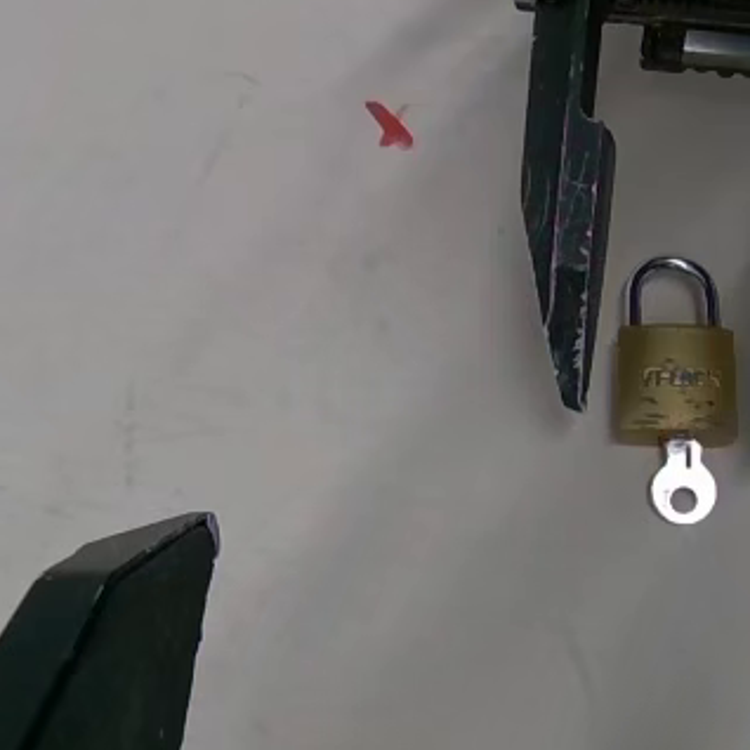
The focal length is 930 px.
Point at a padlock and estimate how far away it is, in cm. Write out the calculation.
Pixel: (673, 392)
Edges: (619, 352), (734, 352)
Size in pixels = 734 - 619 = 115 px
Actual size ≈ 2.2 cm
Depth = focal length × actual size / size in pixels = 930 × 2.2 / 115 = 17.8 cm
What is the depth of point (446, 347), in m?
0.20
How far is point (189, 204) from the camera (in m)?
0.21
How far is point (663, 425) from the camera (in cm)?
17.8
